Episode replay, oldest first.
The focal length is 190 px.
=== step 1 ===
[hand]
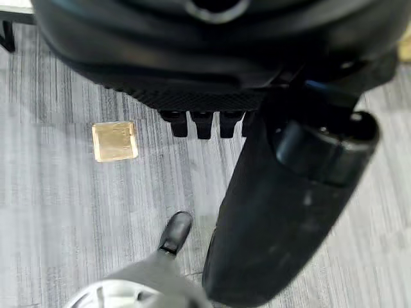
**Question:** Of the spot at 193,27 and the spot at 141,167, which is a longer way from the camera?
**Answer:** The spot at 141,167.

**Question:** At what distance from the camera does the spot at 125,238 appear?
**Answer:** 575 mm.

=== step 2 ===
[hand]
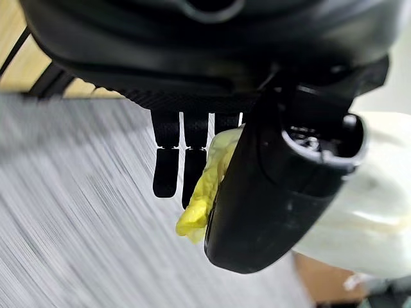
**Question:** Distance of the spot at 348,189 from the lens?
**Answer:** 79 mm.

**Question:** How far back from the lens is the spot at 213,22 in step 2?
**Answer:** 41 mm.

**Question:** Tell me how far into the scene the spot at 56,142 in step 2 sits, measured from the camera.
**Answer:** 759 mm.

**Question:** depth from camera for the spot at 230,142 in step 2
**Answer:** 100 mm.

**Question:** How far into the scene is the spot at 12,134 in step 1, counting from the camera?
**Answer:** 563 mm.

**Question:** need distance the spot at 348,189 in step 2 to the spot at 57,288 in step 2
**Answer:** 818 mm.

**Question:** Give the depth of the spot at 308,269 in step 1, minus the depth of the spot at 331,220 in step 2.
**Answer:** 563 mm.

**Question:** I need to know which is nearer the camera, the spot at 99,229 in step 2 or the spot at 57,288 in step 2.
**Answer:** The spot at 57,288 in step 2.

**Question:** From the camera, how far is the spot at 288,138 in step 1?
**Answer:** 50 mm.

